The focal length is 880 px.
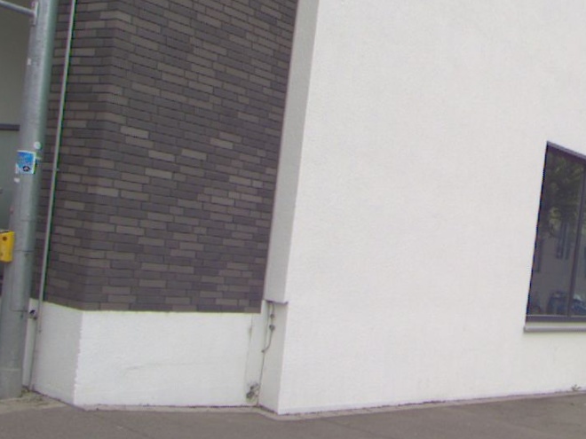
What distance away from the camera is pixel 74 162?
6.62 meters

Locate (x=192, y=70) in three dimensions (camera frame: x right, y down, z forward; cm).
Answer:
(-72, -106, 686)

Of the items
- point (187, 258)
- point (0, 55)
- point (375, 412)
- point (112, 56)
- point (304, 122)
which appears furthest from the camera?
point (0, 55)

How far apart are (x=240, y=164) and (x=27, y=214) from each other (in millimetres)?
1671

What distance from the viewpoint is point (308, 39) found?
7.59 meters

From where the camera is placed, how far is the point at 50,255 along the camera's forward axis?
6.74 m

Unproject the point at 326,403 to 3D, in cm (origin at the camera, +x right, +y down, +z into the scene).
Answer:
(31, 160, 788)

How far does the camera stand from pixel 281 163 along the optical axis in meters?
7.66

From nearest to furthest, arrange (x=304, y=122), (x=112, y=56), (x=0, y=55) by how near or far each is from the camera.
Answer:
(x=112, y=56) < (x=304, y=122) < (x=0, y=55)

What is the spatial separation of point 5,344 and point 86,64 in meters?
1.95

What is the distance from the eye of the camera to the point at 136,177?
258 inches

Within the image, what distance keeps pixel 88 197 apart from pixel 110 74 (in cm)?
83

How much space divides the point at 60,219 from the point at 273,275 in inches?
71.5

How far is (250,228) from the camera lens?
24.4ft

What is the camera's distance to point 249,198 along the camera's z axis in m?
7.37

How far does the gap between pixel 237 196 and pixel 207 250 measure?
0.50 metres

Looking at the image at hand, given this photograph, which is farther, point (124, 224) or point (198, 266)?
point (198, 266)

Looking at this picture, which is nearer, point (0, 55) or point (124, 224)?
point (124, 224)

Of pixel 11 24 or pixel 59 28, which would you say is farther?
pixel 11 24

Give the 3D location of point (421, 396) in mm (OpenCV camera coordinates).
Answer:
(1339, 1787, 9002)

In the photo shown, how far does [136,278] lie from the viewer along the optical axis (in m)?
6.64

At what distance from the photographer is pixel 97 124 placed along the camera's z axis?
21.1 ft

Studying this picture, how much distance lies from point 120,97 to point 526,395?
6.49m
